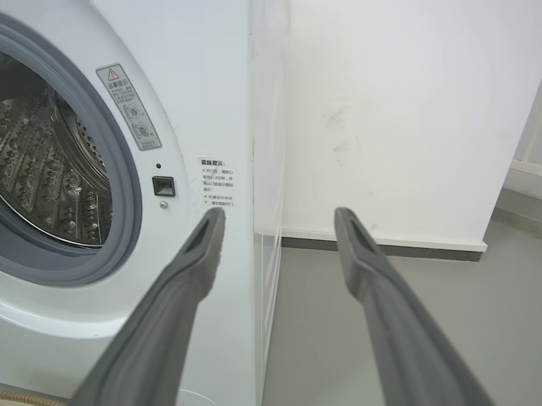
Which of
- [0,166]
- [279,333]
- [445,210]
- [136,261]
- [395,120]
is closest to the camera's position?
[136,261]

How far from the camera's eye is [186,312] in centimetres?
7.5

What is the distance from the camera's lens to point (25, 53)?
0.249 metres

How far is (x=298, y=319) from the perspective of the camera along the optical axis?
725 mm

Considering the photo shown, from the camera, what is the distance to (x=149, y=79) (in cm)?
23.0

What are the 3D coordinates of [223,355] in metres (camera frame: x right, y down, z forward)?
(-0.064, 0.209, 0.383)

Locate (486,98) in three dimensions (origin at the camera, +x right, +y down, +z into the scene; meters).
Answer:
(0.577, -0.281, 0.720)

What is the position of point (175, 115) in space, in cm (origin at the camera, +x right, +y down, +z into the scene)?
(-8.2, -7.6, 24.1)

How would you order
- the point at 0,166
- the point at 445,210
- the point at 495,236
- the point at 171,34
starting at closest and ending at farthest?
the point at 171,34
the point at 0,166
the point at 445,210
the point at 495,236

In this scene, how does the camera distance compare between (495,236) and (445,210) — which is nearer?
(445,210)

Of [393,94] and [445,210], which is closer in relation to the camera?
[393,94]

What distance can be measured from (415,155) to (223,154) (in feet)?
2.415

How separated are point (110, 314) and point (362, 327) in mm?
570

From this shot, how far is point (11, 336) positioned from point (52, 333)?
0.300 feet

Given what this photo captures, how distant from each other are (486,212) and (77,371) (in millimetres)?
1098

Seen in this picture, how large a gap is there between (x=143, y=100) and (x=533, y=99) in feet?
3.104

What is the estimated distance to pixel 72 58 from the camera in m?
0.250

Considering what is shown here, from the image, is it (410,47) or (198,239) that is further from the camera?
(410,47)

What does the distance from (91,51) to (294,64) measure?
598 millimetres

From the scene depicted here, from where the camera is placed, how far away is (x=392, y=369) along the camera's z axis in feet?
0.212

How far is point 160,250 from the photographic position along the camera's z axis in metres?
0.338

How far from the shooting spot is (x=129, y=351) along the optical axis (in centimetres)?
5.9

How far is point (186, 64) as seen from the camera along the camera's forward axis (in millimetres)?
222
